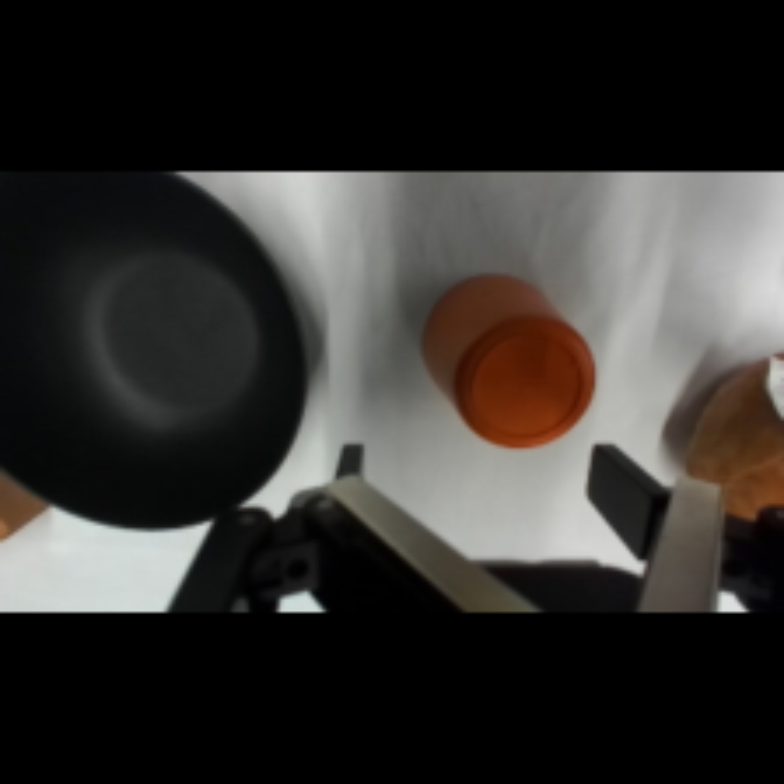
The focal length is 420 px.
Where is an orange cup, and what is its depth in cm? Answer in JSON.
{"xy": [516, 372], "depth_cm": 17.0}
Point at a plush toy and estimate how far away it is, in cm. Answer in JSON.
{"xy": [740, 442], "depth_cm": 21.0}
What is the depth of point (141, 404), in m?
0.26
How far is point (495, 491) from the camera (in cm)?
27.7
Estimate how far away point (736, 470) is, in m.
0.21
